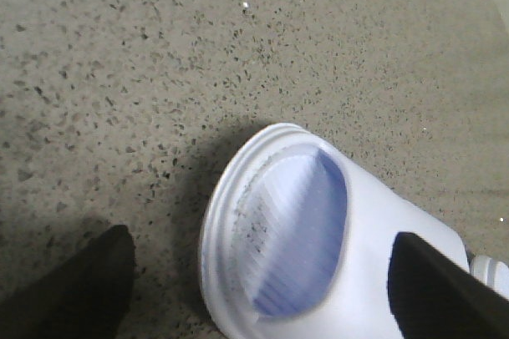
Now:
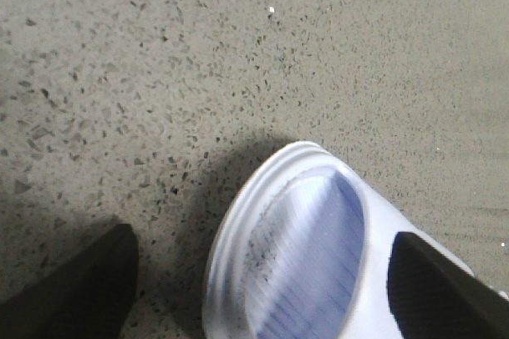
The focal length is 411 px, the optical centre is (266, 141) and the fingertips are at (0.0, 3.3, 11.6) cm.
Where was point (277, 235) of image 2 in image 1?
[266, 210]
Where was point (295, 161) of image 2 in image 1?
[275, 139]
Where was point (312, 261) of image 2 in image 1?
[303, 235]
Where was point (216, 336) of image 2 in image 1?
[213, 301]
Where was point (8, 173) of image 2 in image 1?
[11, 163]
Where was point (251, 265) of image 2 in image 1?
[241, 235]
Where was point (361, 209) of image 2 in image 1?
[344, 181]
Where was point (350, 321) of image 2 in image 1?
[337, 282]
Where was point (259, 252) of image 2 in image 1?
[249, 225]
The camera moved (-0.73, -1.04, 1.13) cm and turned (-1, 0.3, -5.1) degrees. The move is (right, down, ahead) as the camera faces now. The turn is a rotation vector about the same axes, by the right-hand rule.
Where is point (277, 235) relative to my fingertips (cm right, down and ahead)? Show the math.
Same point in image 1: (266, 210)
Lens distortion: small
With the camera's turn undone = (266, 210) rotated by (1, -0.3, 5.1) degrees = (258, 202)
Shift in y = 202 - 235 = -33 px
Pixels from centre = 202 - 141 = 61 px
Depth = (focal length × move down - pixels from centre × move ahead) / shift = (411 × (-1.04) - 61 × 1.13) / (-33) = (-427.44 - 68.93) / (-33) = -496.37 / (-33) = 15.0 cm
Right of the camera = (x - centre x) × depth / focal length = (277 - 266) × 15.0 / 411 = 0.4 cm
Down from the camera = (y - centre y) × depth / focal length = (235 - 141) × 15.0 / 411 = 3.4 cm
Offset = (right, down, depth) - fingertips = (0.4, 3.4, 15.0) - (0.0, 3.3, 11.6) = (0.4, 0.1, 3.4) cm
Between the fingers? no
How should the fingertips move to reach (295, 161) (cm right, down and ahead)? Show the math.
Same point in image 1: (275, 139)
Lens distortion: small
With the camera's turn undone = (275, 139) rotated by (1, -0.3, 5.1) degrees = (273, 133)
Shift in y = 133 - 161 = -28 px
Pixels from centre = 133 - 141 = -8 px
Depth = (focal length × move down - pixels from centre × move ahead) / shift = (411 × (-1.04) - (-8) × 1.13) / (-28) = (-427.44 - (-9.04)) / (-28) = -418.4 / (-28) = 14.9 cm
Right of the camera = (x - centre x) × depth / focal length = (295 - 266) × 14.9 / 411 = 1.1 cm
Down from the camera = (y - centre y) × depth / focal length = (161 - 141) × 14.9 / 411 = 0.7 cm
Offset = (right, down, depth) - fingertips = (1.1, 0.7, 14.9) - (0.0, 3.3, 11.6) = (1.1, -2.6, 3.3) cm
Between the fingers? no
